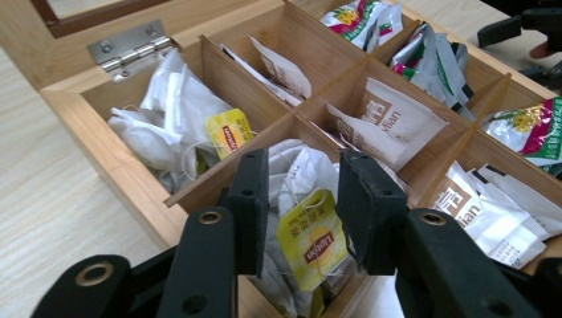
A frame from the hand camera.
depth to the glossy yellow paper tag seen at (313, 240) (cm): 10.5
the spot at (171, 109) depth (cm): 13.1
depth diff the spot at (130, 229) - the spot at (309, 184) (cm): 7.0
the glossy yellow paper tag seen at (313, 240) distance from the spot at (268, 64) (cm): 13.2
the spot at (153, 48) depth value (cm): 15.1
